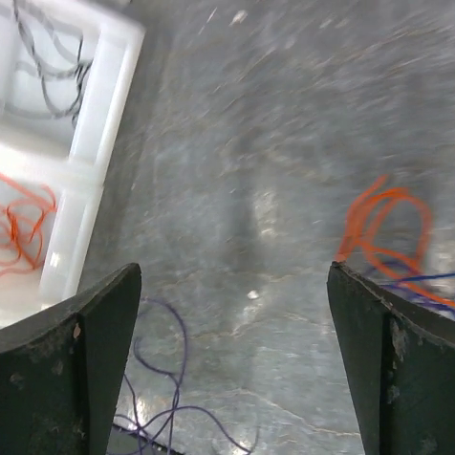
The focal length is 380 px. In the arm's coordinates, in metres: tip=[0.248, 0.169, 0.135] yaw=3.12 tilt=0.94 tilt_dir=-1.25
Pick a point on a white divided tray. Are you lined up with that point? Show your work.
White divided tray: at (64, 29)
Spot straight below the gripper: (306, 250)
Offset right in the picture: about -0.165 m
Offset up in the picture: about 0.164 m
Picture right, in the arm's axes = (cos(yaw), sin(yaw)) = (cos(3.12), sin(3.12)) = (-1.000, 0.022)
Picture up, in the arm's axes = (-sin(yaw), cos(yaw)) = (-0.022, -1.000)
Move = offset right * picture right + offset up * picture up = -0.165 * (-1.000, 0.022) + 0.164 * (-0.022, -1.000) = (0.161, -0.168) m
Goal = tip + move = (0.248, 0.169) + (0.161, -0.168) = (0.409, 0.001) m
Distance to move = sqrt(0.161^2 + (-0.168)^2) = 0.233 m
Lined up (within 0.02 m)? 0.233 >= 0.02, so no
